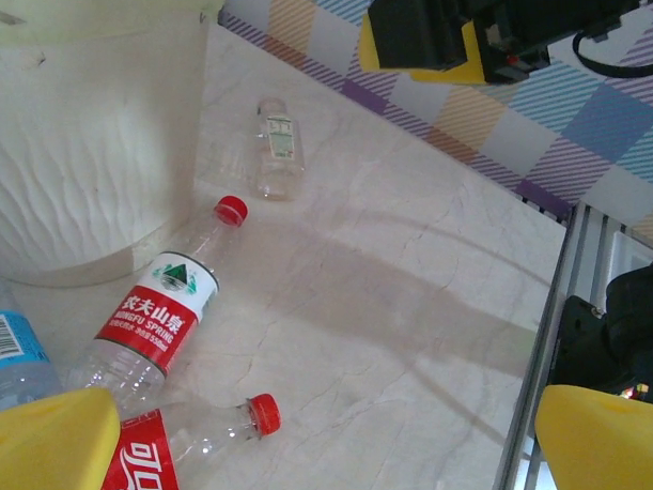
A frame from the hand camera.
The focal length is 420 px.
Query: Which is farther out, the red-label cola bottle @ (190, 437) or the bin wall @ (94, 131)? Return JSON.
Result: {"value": "red-label cola bottle"}
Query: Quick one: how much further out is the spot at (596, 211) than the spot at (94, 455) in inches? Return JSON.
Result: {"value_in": 22.8}
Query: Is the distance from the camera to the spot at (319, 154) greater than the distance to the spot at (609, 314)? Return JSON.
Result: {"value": true}
